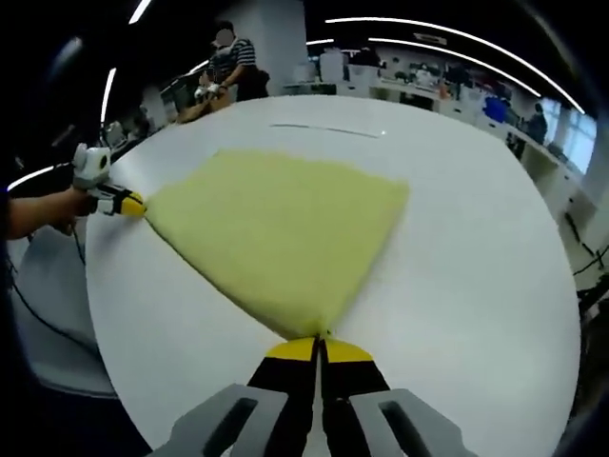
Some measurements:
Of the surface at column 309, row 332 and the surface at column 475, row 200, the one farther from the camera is the surface at column 475, row 200.
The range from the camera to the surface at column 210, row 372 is 11.0cm.
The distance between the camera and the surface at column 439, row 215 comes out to 18.5cm.
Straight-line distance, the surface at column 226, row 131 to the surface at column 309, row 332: 60.6cm.
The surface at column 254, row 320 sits 13.5cm from the camera.
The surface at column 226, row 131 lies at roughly 49.6cm from the camera.
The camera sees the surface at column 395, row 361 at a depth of 10.8cm.
